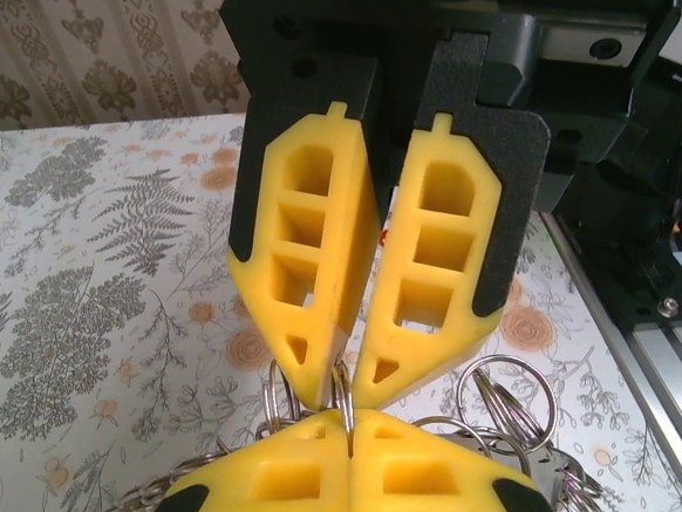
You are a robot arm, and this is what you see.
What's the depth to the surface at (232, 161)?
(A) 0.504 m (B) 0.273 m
(A) 0.504 m
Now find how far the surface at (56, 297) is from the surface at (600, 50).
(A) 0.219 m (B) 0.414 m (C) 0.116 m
(B) 0.414 m
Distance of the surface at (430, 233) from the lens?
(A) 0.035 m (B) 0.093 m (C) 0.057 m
(B) 0.093 m
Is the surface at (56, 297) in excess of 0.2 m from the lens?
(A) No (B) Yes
(B) Yes
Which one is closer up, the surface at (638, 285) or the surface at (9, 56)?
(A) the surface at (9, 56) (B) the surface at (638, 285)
(B) the surface at (638, 285)
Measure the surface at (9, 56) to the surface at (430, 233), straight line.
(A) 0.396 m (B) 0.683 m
(B) 0.683 m
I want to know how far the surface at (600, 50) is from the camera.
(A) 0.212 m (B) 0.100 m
(B) 0.100 m
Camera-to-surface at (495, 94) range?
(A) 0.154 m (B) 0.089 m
(B) 0.089 m
